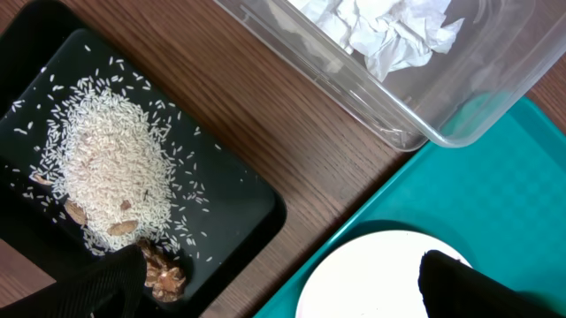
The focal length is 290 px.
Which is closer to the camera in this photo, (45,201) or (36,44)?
(36,44)

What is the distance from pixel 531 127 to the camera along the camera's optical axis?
0.279m

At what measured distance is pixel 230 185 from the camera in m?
0.282

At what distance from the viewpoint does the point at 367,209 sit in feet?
0.926

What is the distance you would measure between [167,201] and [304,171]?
0.137 meters

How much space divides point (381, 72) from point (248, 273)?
0.231 m

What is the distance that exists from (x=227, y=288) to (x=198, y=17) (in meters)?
0.269

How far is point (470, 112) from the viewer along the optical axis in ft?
0.637

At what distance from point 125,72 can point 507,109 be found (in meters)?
0.303

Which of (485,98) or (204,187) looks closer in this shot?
(485,98)

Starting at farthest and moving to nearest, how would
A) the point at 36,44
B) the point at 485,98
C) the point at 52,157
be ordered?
the point at 52,157 > the point at 36,44 > the point at 485,98

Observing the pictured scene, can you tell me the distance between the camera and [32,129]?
26.9 cm

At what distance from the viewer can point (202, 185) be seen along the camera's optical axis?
28.0 centimetres

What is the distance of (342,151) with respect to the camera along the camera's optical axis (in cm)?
28.3

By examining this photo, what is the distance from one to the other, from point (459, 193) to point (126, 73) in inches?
13.55

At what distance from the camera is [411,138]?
27.5 cm

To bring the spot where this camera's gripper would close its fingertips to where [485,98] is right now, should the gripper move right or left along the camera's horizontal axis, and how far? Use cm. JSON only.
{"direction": "right", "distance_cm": 13.6}

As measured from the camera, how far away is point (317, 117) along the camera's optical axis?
0.915ft

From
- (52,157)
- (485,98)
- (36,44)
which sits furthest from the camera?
(52,157)

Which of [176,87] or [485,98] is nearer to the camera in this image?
[485,98]

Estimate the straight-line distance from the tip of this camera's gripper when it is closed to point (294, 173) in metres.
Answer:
0.191

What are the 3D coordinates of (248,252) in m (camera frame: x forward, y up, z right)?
(0.287, -0.092, -0.035)

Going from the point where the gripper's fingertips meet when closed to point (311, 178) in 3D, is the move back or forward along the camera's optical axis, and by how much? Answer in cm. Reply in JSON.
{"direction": "forward", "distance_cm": 19.0}

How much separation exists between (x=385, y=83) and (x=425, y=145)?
0.229 ft

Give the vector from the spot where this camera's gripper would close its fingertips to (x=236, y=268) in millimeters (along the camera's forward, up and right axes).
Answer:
(189, -74, -46)

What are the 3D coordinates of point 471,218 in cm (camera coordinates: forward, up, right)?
(29.2, -6.0, 19.2)

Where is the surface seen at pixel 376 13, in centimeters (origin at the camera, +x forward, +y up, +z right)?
(22.9, 11.8, 7.4)
